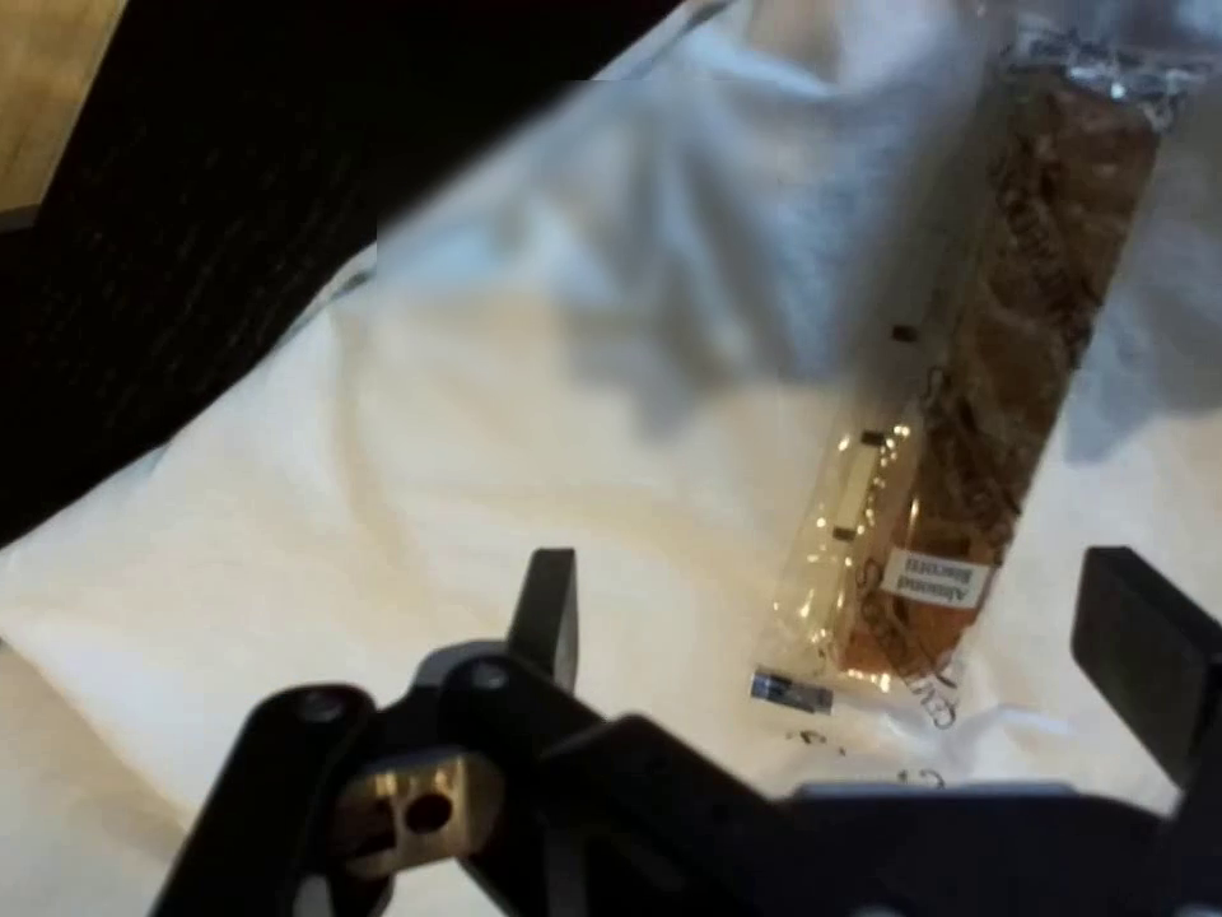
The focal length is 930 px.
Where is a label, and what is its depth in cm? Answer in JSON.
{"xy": [937, 581], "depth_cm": 19.5}
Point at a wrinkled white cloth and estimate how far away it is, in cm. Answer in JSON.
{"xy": [558, 377], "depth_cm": 20.4}
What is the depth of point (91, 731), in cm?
24.4
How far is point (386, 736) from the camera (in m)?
0.110
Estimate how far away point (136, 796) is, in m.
0.248
